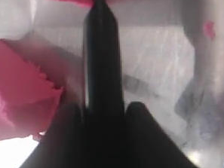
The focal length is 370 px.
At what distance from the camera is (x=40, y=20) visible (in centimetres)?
20.7

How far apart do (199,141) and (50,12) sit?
0.11 m

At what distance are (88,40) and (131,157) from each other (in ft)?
0.13

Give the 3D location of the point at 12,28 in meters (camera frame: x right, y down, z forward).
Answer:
(-0.062, -0.034, 0.227)

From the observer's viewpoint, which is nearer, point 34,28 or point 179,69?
point 179,69

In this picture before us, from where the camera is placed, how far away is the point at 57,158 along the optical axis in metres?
0.09

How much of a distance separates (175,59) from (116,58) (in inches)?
1.50

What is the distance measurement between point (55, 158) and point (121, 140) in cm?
2.7

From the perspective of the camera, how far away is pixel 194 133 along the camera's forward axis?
143mm

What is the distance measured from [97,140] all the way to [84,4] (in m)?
0.09

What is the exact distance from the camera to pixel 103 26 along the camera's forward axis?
0.384 ft

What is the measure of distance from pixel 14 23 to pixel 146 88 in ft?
0.35

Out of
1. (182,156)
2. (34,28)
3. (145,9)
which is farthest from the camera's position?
(34,28)

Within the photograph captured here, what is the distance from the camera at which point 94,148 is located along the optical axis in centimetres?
10.8

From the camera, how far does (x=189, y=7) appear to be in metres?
0.14

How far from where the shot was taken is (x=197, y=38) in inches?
5.45

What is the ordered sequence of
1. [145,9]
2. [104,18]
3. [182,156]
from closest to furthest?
[182,156], [104,18], [145,9]

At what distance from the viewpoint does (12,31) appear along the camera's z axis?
228 millimetres

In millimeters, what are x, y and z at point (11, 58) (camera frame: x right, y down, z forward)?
(-58, -15, 212)

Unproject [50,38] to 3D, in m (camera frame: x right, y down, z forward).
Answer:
(-0.034, -0.025, 0.202)

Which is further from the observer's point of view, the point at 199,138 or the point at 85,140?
the point at 199,138

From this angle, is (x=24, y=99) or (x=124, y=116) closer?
(x=124, y=116)

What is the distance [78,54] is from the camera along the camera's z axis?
187mm
